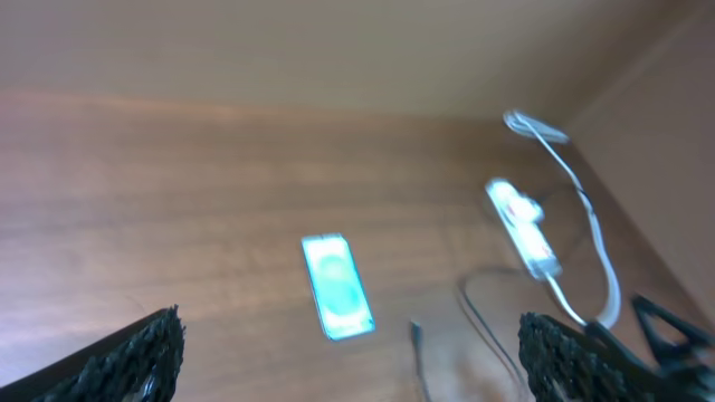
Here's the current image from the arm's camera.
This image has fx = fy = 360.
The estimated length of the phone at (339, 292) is 155 mm.
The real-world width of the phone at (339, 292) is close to 72 mm.
